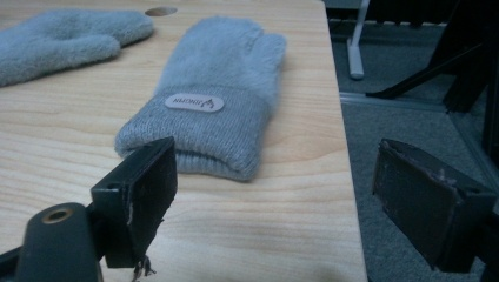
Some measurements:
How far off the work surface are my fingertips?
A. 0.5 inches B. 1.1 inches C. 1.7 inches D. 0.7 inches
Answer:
C. 1.7 inches
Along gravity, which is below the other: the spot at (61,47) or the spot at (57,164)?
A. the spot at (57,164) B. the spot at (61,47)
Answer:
A. the spot at (57,164)
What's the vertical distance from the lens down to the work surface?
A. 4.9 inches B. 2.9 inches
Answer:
A. 4.9 inches
